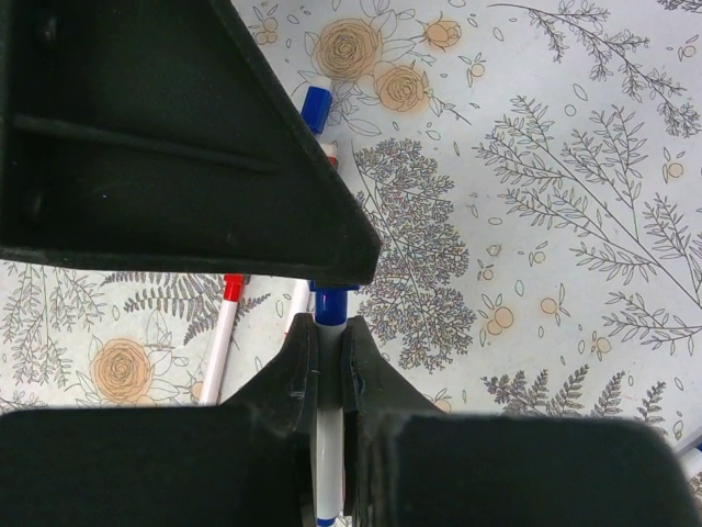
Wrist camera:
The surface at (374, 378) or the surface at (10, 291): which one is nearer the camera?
The surface at (374, 378).

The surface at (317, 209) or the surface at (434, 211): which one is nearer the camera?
The surface at (317, 209).

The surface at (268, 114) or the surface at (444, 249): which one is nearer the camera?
The surface at (268, 114).

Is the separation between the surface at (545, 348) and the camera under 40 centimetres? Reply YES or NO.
YES.

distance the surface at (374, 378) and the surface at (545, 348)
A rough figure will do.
19 centimetres.

